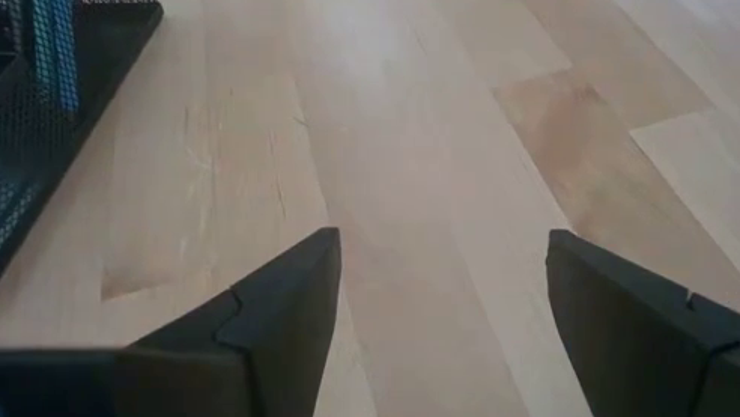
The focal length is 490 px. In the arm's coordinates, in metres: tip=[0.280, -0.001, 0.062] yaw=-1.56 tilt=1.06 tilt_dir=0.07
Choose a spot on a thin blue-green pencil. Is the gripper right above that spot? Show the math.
Thin blue-green pencil: at (50, 5)
Spot straight below the gripper: (456, 371)
Gap right in the picture ≈ -0.172 m
Gap up in the picture ≈ 0.145 m
Picture right, in the arm's axes = (cos(yaw), sin(yaw)) = (cos(-1.56), sin(-1.56)) = (0.011, -1.000)
Picture up, in the arm's axes = (-sin(yaw), cos(yaw)) = (1.000, 0.011)
Move = gap right * picture right + gap up * picture up = -0.172 * (0.011, -1.000) + 0.145 * (1.000, 0.011) = (0.143, 0.174) m
Target = tip + move = (0.280, -0.001) + (0.143, 0.174) = (0.423, 0.173) m
Length of the move = sqrt(0.143^2 + 0.174^2) = 0.225 m
Lined up (within 0.02 m)? 0.225 >= 0.02, so no
